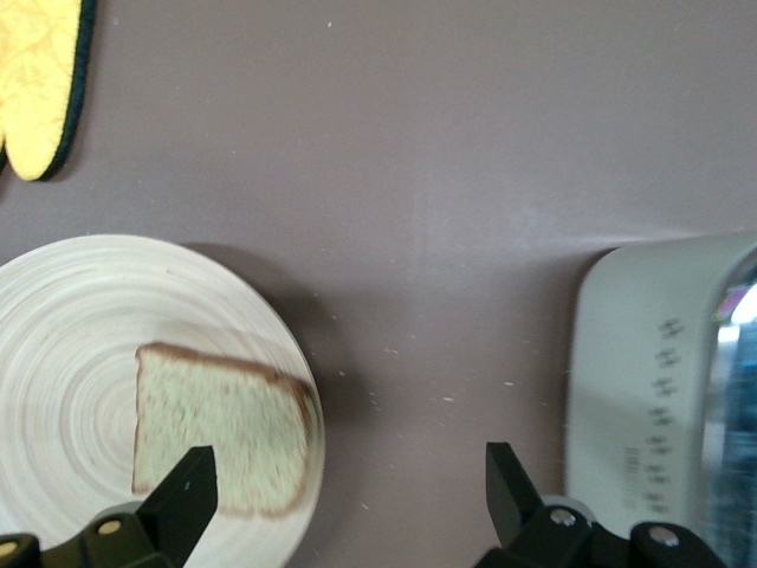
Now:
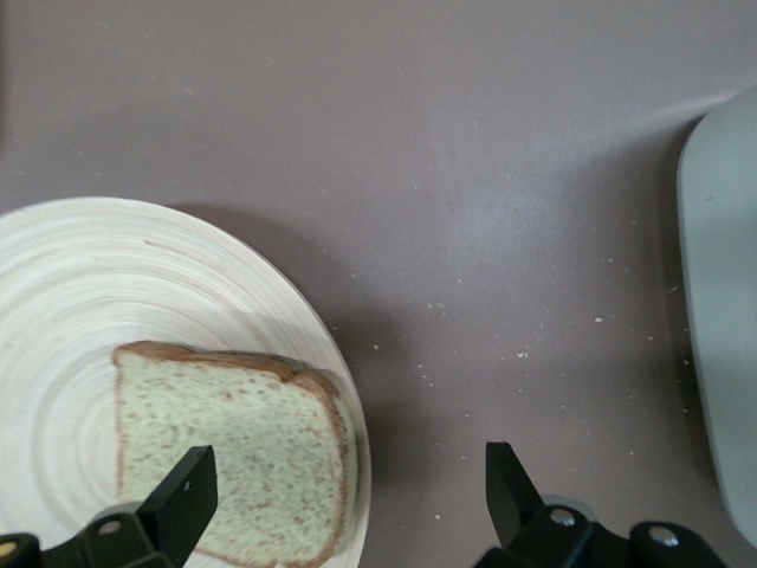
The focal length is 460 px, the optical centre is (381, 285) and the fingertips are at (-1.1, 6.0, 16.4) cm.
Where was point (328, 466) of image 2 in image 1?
[297, 446]
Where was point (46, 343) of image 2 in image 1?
[78, 338]
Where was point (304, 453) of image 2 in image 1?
[280, 436]
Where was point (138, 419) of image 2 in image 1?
[154, 402]
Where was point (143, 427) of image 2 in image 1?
[157, 408]
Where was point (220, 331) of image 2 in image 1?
[218, 341]
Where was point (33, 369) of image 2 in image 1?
[65, 357]
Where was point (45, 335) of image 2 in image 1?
[77, 332]
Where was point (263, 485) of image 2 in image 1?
[248, 456]
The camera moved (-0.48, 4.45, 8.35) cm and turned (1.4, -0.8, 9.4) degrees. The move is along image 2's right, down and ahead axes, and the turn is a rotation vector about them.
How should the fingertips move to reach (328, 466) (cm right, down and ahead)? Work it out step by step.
Same point in image 1: (297, 446)
Lens distortion: small, but the parallax is too slight for a reliable depth
Depth ≈ 23.1 cm
Right of the camera = (x - centre x) · depth / focal length = (328 - 381) · 23.1 / 460 = -2.7 cm
Down from the camera = (y - centre y) · depth / focal length = (466 - 285) · 23.1 / 460 = 9.1 cm
Offset = (right, down, depth) - fingertips = (-2.7, 9.1, 23.1) - (-1.1, 6.0, 16.4) = (-1.6, 3.1, 6.7) cm
Would the fingertips close on that exact spot? no
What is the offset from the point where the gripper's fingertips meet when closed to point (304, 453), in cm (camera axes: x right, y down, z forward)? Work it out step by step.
Same point in image 1: (280, 436)
Lens distortion: small
With the camera's turn undone = (280, 436) rotated by (-1.4, 0.8, -9.4) degrees = (313, 462)
Shift in x = 313 - 304 = 9 px, too small to triangulate
Depth ≈ 23.3 cm
Right of the camera = (x - centre x) · depth / focal length = (304 - 381) · 23.3 / 460 = -3.9 cm
Down from the camera = (y - centre y) · depth / focal length = (453 - 285) · 23.3 / 460 = 8.5 cm
Offset = (right, down, depth) - fingertips = (-3.9, 8.5, 23.3) - (-1.1, 6.0, 16.4) = (-2.8, 2.5, 6.9) cm
Would the fingertips close on that exact spot? no
